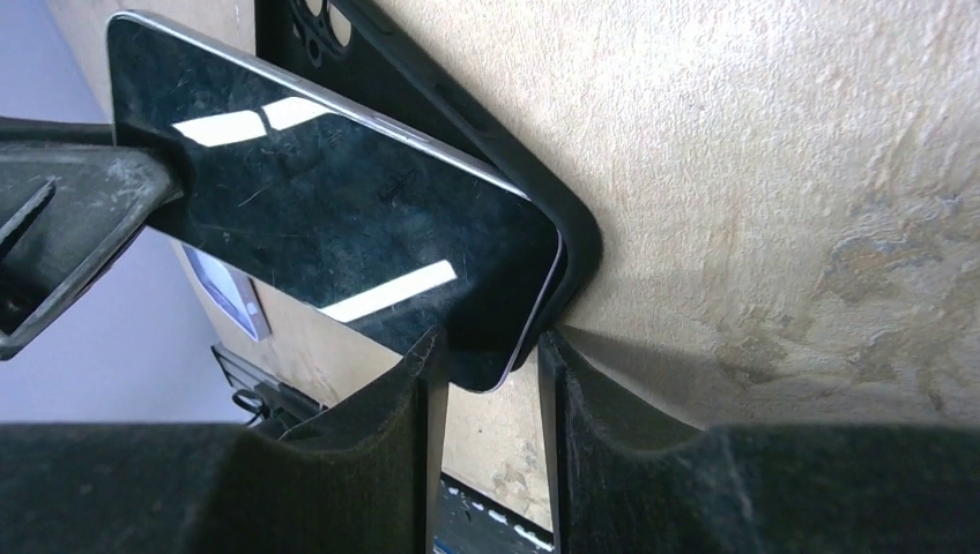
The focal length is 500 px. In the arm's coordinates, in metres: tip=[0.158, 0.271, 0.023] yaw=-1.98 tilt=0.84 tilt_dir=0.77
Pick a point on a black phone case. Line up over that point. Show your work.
Black phone case: pixel (379, 69)
Spot straight below the gripper: (495, 335)
Error right in the image: about -0.054 m
Error up in the image: about 0.066 m
Image right, in the arm's axes = (cos(yaw), sin(yaw)) = (cos(-1.98), sin(-1.98)) = (-0.398, -0.917)
Image up, in the arm's axes = (-sin(yaw), cos(yaw)) = (0.917, -0.398)
Move = error right * image right + error up * image up = -0.054 * (-0.398, -0.917) + 0.066 * (0.917, -0.398) = (0.082, 0.023) m
New position = tip + move = (0.158, 0.271) + (0.082, 0.023) = (0.240, 0.294) m
Length of the move = sqrt(0.082^2 + 0.023^2) = 0.085 m
Lined up already (within 0.02 m)? 0.085 >= 0.02, so no
